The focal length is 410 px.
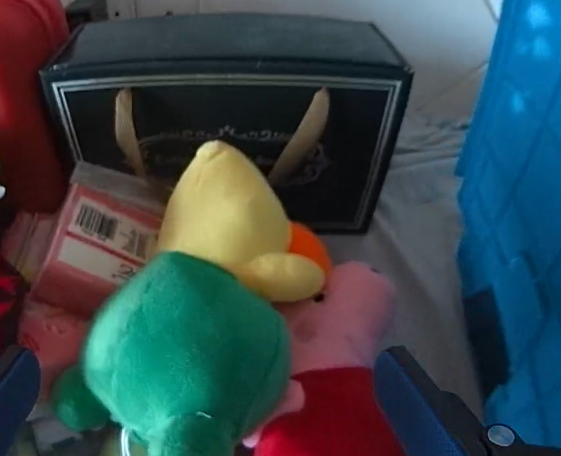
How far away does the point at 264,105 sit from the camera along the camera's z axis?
284 millimetres

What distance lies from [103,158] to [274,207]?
16.1cm

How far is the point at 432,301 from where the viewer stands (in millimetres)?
348

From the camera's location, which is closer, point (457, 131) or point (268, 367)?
point (268, 367)

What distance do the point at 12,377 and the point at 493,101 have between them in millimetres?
290

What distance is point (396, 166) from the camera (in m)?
0.467

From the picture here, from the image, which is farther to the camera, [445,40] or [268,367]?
[445,40]

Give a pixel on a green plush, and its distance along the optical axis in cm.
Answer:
(182, 373), 16.7 cm

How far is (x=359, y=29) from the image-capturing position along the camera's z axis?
32.5 cm

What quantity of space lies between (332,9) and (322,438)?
18.63 inches

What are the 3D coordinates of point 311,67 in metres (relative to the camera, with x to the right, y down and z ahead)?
(0.024, -0.110, 0.266)

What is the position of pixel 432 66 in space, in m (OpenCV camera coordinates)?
(0.230, -0.231, 0.533)

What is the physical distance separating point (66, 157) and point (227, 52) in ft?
0.530

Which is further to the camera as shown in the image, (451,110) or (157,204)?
(451,110)

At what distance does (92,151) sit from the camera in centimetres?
29.8

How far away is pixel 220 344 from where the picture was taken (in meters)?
0.177

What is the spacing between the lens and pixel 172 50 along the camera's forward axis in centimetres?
26.2

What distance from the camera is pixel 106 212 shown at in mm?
278
